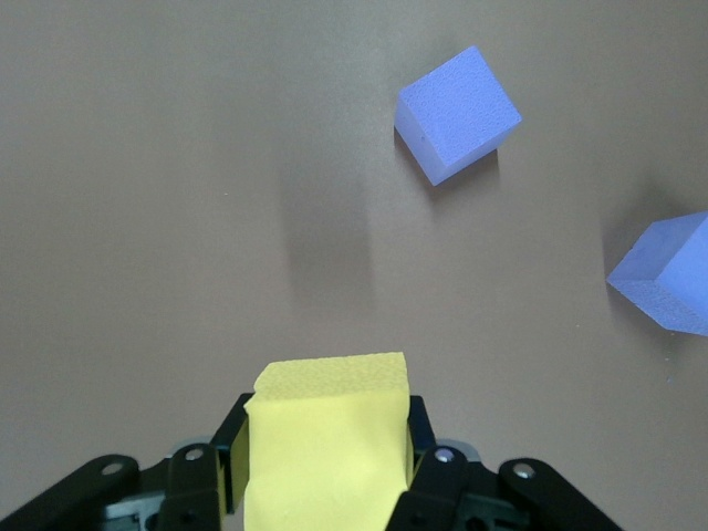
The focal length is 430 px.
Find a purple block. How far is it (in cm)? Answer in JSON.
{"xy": [662, 276], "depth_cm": 27.6}
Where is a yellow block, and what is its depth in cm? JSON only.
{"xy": [328, 417], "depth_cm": 13.9}
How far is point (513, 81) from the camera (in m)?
0.341
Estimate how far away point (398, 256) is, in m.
0.343
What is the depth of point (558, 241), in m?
0.338
